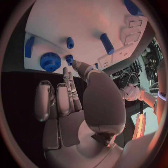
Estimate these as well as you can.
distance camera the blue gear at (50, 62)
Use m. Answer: 0.096 meters, roughly.
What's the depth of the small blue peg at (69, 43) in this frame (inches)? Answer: I'd estimate 2.6 inches.
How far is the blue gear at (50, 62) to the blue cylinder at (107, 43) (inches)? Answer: Looks like 5.2 inches.
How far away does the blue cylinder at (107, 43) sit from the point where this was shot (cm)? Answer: Roughly 7.2 centimeters from the viewpoint.
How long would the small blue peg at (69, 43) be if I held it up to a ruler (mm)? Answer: Maybe 18 millimeters.
